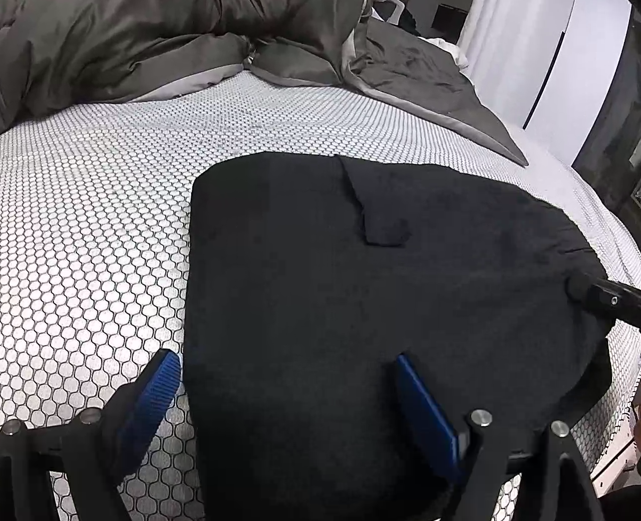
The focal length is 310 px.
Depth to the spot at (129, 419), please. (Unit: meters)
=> ~0.063m
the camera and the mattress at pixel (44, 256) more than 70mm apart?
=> yep
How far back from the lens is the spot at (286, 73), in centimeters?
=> ~46.1cm
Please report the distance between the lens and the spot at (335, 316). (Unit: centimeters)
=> ~14.7cm
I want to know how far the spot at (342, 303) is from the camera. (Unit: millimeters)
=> ~154mm
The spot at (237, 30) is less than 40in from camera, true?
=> yep
